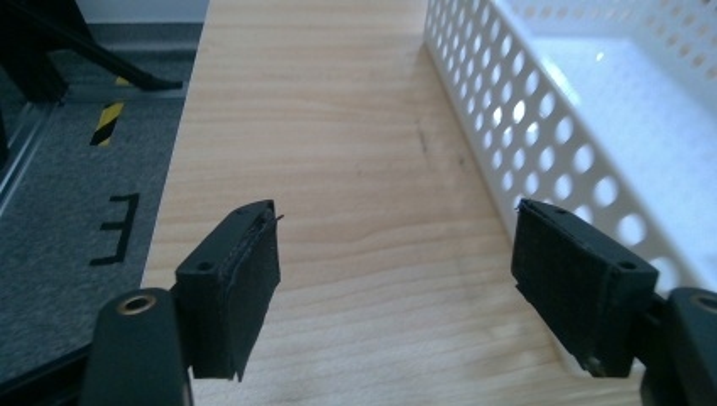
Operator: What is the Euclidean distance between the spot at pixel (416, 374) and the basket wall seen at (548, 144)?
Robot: approximately 0.108 metres
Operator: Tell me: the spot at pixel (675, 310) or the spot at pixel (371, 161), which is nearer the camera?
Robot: the spot at pixel (675, 310)
